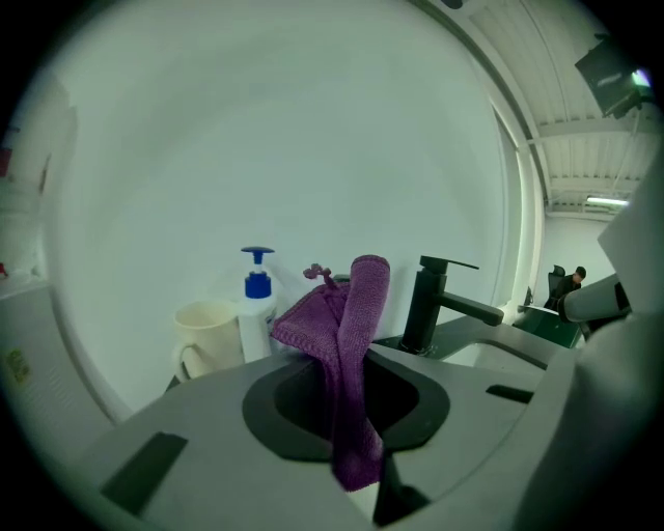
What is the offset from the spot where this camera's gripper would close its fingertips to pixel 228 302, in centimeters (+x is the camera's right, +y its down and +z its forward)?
(-14.0, -0.8, 6.1)

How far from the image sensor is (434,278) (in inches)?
9.37

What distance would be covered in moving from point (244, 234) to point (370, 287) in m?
0.187

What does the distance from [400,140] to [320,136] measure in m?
0.171

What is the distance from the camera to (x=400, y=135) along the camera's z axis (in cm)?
24.9

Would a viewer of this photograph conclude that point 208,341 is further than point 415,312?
No

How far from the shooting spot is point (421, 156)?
275 millimetres

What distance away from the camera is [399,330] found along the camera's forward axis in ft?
1.066

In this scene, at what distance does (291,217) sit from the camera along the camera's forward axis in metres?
0.215

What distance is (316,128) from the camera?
198 mm

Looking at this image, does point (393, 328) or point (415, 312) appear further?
point (393, 328)

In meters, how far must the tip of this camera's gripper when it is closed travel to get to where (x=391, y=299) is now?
0.221

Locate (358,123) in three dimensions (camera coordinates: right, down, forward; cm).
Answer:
(4.2, -25.0, 21.8)

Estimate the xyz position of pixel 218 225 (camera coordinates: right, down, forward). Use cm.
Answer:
(-15.9, -5.5, 18.2)

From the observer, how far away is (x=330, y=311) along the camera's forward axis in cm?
10.4

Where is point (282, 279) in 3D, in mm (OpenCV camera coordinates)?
(-78, 21, 229)

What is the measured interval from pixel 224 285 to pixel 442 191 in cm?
48.3

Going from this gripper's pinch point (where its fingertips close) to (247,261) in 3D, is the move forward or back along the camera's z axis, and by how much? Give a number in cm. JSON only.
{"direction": "forward", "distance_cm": 9.5}

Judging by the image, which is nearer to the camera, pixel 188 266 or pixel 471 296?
pixel 188 266

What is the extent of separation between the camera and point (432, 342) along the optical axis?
295 mm

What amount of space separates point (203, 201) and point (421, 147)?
0.423 m

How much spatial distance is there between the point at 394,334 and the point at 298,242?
0.281 m

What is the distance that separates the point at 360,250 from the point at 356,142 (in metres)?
0.188

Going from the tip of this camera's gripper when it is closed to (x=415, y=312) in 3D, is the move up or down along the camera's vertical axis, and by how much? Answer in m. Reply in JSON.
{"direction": "down", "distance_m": 0.031}

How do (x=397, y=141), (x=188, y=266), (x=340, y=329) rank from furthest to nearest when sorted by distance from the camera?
1. (x=397, y=141)
2. (x=188, y=266)
3. (x=340, y=329)

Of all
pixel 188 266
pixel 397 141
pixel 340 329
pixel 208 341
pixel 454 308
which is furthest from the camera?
pixel 397 141

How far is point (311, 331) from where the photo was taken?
9.4 centimetres
